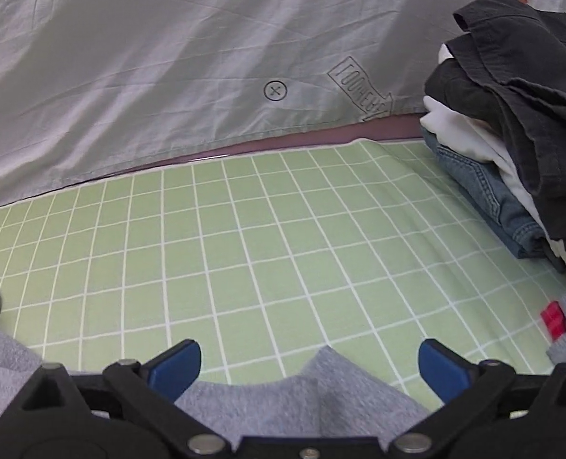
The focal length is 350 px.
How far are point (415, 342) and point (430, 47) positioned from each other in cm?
40.7

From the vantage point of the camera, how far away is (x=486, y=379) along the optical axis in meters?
0.071

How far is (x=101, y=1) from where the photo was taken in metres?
0.299

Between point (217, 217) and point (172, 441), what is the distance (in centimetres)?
30.9

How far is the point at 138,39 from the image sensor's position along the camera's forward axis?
0.350 m

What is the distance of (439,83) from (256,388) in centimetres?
32.0

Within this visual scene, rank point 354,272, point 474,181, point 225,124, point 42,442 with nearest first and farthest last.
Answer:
1. point 42,442
2. point 354,272
3. point 474,181
4. point 225,124

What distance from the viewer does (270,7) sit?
1.183 feet

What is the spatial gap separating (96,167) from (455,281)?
1.427 feet

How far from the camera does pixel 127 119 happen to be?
1.300 feet

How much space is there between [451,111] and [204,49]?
0.305m

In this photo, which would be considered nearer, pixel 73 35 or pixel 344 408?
pixel 344 408

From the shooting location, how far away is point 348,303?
27.6 cm

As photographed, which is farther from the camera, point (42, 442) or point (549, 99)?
point (549, 99)

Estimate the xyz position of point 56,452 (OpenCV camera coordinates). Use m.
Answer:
(-0.042, 0.038, 0.044)

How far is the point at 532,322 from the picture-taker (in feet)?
0.832

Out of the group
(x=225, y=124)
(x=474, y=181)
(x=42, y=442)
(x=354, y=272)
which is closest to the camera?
(x=42, y=442)

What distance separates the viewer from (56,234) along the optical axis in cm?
33.5

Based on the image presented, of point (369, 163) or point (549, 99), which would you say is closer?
point (549, 99)

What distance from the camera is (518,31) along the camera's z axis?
25.5cm

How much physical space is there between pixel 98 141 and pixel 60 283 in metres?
0.197

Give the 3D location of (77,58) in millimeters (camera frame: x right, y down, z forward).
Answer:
(-251, -209, 337)

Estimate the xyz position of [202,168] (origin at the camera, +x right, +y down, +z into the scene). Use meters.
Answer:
(-0.100, -0.076, 0.428)
